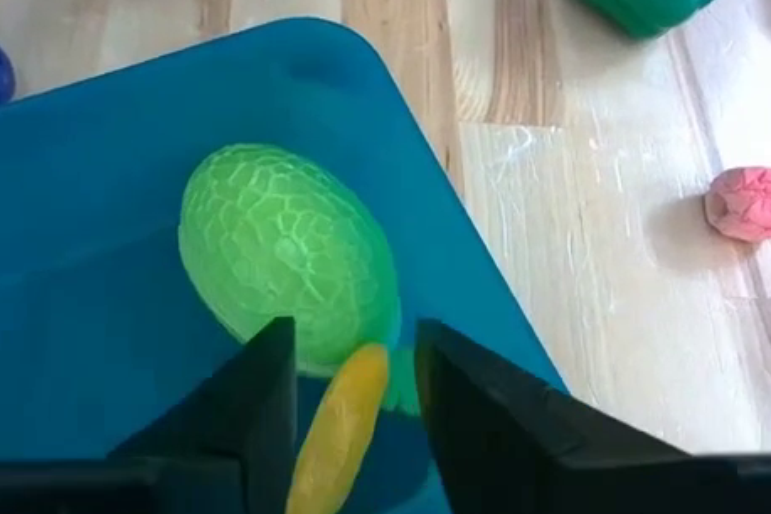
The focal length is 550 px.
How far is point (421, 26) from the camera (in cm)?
21.8
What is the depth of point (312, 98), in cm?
14.7
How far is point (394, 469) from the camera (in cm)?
15.8
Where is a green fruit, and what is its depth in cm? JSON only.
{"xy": [283, 248], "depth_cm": 13.0}
